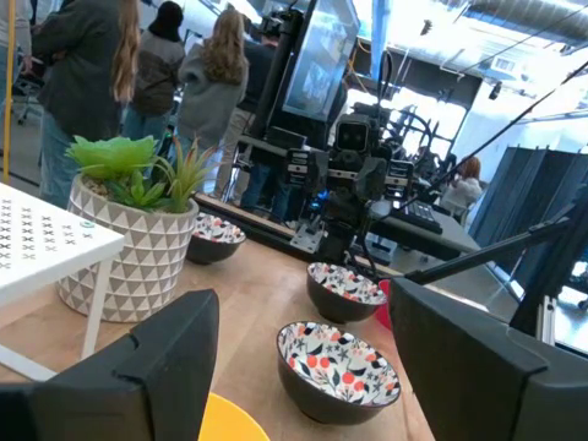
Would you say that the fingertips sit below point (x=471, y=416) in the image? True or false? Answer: false
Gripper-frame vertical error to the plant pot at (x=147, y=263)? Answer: down: 11.7 centimetres
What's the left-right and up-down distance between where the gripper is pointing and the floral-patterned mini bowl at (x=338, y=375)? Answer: right: 6.4 centimetres; down: 22.5 centimetres
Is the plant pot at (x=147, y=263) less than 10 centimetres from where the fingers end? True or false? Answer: false
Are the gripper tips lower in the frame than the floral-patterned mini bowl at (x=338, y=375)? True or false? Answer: false
